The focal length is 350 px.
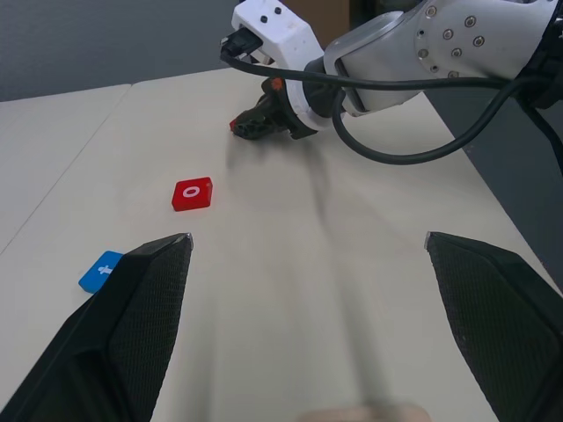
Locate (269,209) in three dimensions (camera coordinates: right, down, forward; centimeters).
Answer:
(-1.0, -0.3, 29.7)

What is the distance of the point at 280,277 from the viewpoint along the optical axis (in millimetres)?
242

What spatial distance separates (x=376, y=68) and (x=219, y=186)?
17.1 cm

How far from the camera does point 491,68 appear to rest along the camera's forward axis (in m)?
0.208

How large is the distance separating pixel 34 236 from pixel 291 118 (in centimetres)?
26.2

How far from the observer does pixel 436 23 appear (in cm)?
21.0

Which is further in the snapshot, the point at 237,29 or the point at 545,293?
the point at 237,29

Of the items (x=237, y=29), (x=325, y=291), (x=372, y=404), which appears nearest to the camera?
(x=372, y=404)

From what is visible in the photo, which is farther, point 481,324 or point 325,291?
point 325,291

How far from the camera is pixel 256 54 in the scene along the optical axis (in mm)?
303

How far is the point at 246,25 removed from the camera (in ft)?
0.925

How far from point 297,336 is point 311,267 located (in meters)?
0.052

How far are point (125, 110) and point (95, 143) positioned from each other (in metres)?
0.090

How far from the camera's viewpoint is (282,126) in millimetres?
347

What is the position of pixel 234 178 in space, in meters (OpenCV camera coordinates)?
(-0.046, -0.034, 0.336)

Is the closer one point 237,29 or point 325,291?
point 325,291

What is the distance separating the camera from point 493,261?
2.92 inches

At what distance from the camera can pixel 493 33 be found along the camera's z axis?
0.198 meters

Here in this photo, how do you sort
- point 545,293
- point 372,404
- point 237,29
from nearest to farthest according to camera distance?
point 545,293, point 372,404, point 237,29

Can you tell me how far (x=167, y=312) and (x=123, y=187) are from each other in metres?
0.308

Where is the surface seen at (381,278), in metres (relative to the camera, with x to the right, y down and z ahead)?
(0.066, 0.043, 0.230)

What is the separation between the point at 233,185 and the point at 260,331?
0.512 ft

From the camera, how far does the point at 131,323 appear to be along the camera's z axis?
0.064 metres
